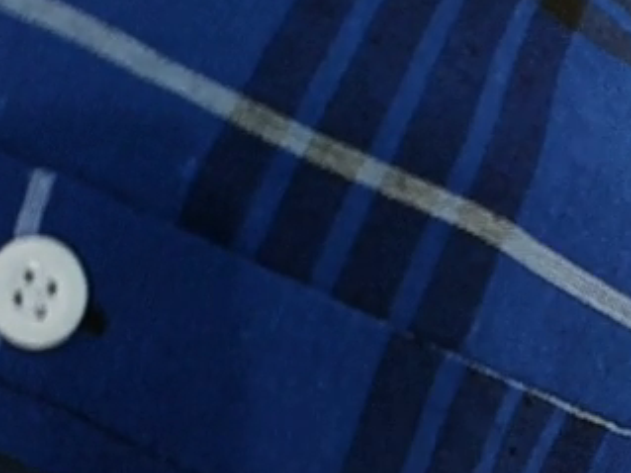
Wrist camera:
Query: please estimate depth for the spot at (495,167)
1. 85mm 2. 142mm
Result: 1
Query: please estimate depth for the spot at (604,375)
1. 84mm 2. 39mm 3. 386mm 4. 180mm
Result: 1
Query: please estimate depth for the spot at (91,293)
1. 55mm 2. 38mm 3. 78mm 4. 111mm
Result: 3
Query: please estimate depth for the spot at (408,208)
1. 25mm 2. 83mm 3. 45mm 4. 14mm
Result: 2
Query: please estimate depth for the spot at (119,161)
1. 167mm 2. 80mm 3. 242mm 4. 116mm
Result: 2
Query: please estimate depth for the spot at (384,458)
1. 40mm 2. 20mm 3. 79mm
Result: 3
